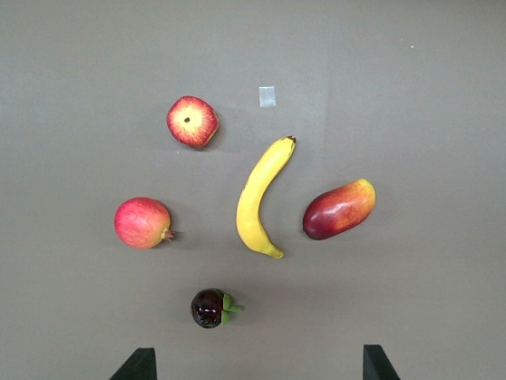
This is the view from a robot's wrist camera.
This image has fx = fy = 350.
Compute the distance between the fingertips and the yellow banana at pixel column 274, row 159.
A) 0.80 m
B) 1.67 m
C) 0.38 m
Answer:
C) 0.38 m
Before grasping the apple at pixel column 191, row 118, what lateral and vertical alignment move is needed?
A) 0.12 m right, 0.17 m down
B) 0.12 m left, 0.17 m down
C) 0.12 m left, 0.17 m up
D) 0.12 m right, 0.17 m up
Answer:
C) 0.12 m left, 0.17 m up
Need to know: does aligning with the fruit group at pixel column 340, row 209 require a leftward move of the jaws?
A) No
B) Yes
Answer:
A) No
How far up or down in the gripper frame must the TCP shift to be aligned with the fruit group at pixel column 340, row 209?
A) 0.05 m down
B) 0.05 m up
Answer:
B) 0.05 m up
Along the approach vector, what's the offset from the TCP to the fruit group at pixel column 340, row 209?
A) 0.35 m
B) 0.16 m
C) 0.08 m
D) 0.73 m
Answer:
A) 0.35 m
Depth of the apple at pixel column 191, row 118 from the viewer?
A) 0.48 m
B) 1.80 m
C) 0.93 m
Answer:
A) 0.48 m
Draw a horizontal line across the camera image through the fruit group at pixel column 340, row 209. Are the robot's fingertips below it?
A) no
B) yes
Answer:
B) yes
